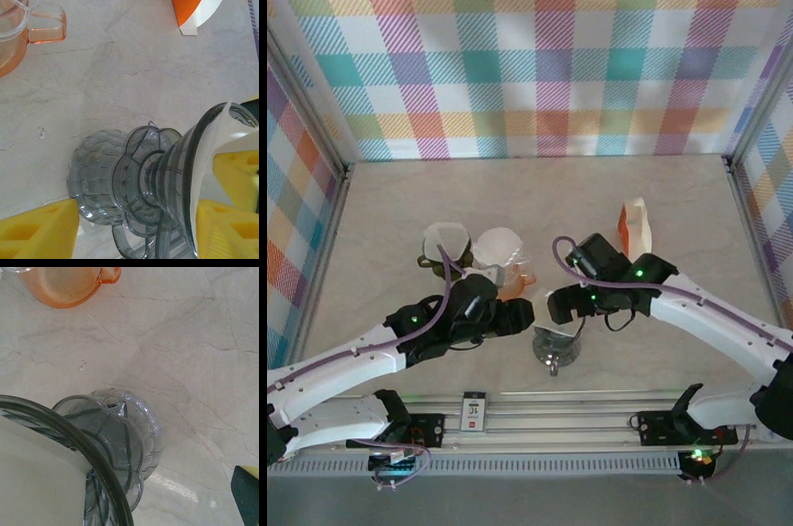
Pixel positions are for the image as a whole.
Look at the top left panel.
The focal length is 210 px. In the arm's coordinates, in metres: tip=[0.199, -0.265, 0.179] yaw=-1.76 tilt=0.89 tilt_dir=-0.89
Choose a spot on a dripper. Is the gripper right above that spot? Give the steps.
Dripper: at (142, 178)
Where the gripper would land: (36, 187)
Offset right in the picture ≈ 0.053 m
Offset up in the picture ≈ 0.011 m
Picture right, in the arm's axes = (cos(yaw), sin(yaw)) = (cos(-1.76), sin(-1.76)) = (-0.188, -0.982)
Picture up, in the arm's axes = (-sin(yaw), cos(yaw)) = (0.982, -0.188)
Move = offset right × picture right + offset up × picture up = 0.053 × (-0.188, -0.982) + 0.011 × (0.982, -0.188) = (0.001, -0.054) m
Target = tip + move = (0.199, -0.265) + (0.001, -0.054) = (0.200, -0.319) m
Distance to move = √(0.001² + (-0.054)²) = 0.054 m
Lined up (within 0.02 m)? 0.054 ≥ 0.02, so no
